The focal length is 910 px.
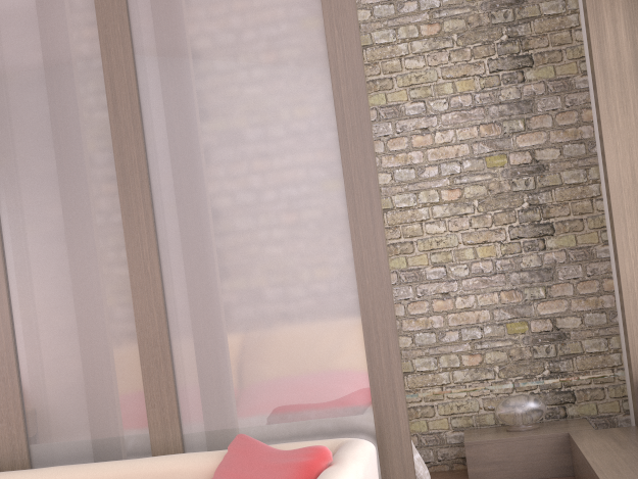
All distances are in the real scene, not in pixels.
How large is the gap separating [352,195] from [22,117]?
1.11 meters

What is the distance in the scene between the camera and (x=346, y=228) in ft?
8.88

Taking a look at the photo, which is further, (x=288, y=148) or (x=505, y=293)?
(x=505, y=293)

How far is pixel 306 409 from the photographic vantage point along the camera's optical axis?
2704 mm

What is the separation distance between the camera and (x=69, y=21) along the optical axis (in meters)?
2.92

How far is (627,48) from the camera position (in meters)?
4.92

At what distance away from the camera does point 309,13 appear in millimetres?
2749

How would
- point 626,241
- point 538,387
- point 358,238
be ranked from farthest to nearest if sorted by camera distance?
point 538,387
point 626,241
point 358,238

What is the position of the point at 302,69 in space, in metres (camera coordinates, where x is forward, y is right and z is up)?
(2.75, -0.05, 0.51)

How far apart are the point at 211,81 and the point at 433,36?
301 centimetres

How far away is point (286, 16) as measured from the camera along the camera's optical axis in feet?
9.06

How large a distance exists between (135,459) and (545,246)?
3.42 metres

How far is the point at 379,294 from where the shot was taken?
267 cm

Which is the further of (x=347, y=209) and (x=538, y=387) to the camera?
(x=538, y=387)

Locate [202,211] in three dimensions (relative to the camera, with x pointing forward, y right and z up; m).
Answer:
(2.78, -0.36, 0.08)

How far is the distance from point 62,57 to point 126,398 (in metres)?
1.10

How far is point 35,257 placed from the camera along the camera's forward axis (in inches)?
115

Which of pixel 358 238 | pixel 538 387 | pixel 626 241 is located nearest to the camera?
pixel 358 238

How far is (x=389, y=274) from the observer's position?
105 inches

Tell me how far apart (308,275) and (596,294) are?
3085 mm

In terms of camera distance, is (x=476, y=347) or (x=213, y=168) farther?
(x=476, y=347)

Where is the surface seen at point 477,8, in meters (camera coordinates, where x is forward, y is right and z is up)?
(5.49, 0.94, 1.37)

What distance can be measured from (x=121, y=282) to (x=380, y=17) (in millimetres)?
3248
